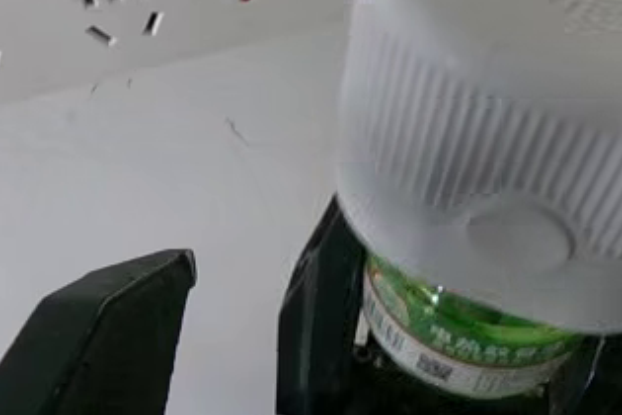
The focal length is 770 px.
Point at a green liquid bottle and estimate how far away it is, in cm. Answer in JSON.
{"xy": [457, 342], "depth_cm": 12.4}
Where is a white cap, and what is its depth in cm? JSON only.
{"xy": [597, 50], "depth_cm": 7.3}
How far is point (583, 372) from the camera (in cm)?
15.4
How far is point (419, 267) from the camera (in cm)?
9.4
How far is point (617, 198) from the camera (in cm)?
8.0
